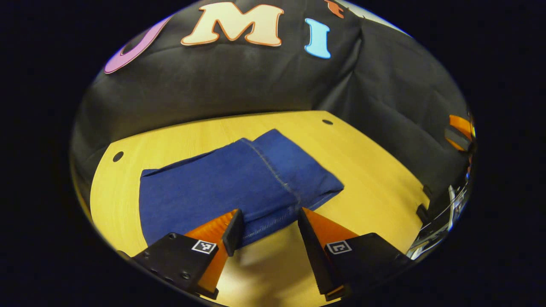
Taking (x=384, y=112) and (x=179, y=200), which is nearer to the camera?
(x=179, y=200)

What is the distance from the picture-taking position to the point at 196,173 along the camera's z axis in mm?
232

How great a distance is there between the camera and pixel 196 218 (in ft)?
0.521

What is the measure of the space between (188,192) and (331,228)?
0.220 meters

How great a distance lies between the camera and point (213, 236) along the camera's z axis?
84 mm

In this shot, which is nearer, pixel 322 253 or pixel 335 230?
pixel 322 253

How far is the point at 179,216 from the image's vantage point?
0.153 meters

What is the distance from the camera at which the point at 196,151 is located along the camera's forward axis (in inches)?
11.98

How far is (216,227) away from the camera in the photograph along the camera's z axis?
0.329 feet

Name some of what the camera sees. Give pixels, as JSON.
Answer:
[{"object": "table", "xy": [375, 188]}]

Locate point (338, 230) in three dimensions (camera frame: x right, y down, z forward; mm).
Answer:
(56, 72, 91)

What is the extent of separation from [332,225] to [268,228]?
0.095 m

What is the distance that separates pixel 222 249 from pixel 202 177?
0.183 meters

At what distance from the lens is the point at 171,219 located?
0.145 m

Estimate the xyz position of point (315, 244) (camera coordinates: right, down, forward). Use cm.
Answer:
(3.2, 7.5, 7.8)

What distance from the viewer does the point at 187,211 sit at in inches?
6.53

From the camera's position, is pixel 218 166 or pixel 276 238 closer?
pixel 276 238

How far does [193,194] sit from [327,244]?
211 millimetres
